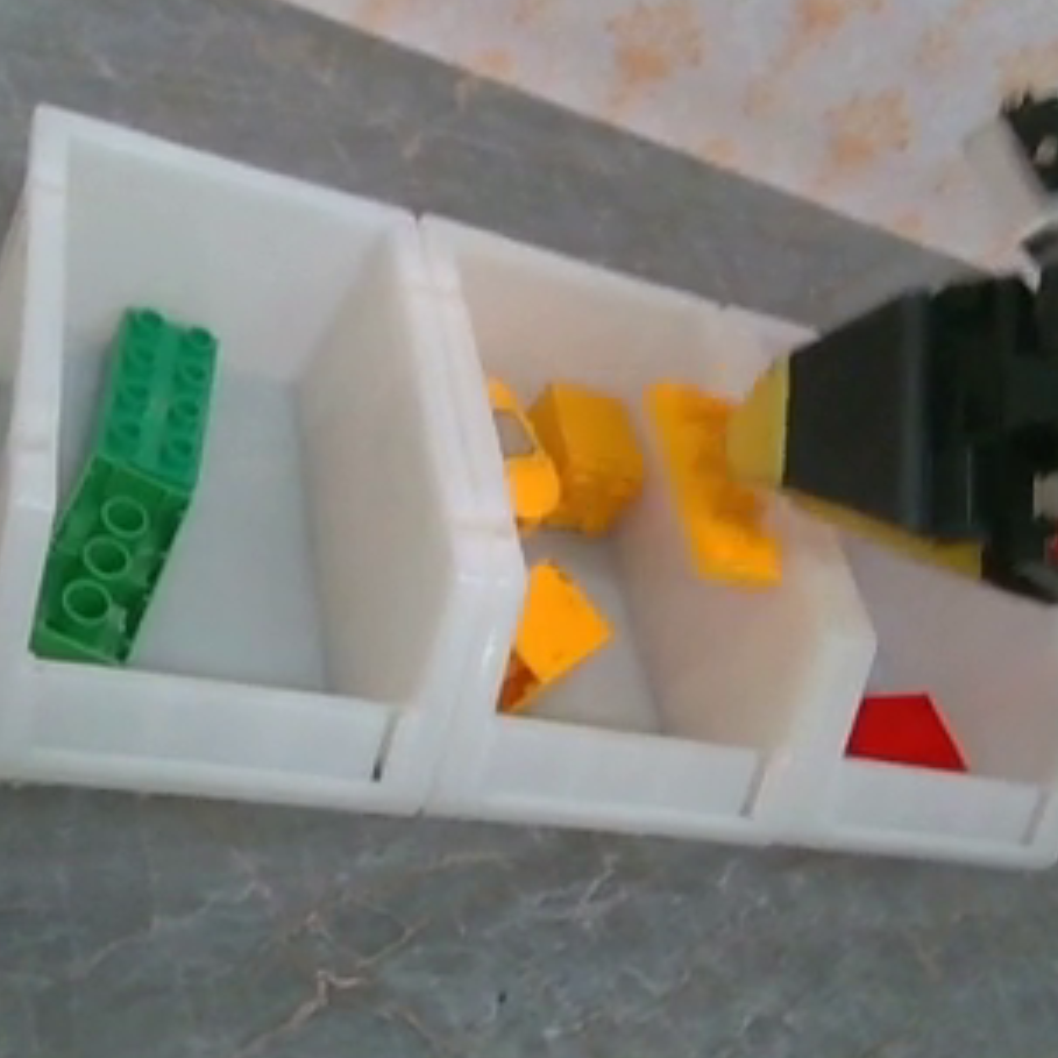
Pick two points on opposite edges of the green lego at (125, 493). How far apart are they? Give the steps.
Actual size ≈ 3.2 cm
Opposite edges: (78, 478), (188, 513)
Apparent size = √((188 − 78)² + (513 − 478)²) = 115 px
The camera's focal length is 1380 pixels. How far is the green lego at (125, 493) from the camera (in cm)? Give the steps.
Distance from the camera = focal length × actual size ÷ apparent size = 1380 × 3.2 ÷ 115 = 38.4 cm
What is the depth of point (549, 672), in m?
0.401
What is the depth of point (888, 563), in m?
0.531
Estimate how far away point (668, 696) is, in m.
0.457
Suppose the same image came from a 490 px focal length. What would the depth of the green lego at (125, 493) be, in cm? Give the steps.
Distance from the camera = focal length × actual size ÷ apparent size = 490 × 3.2 ÷ 115 = 13.6 cm
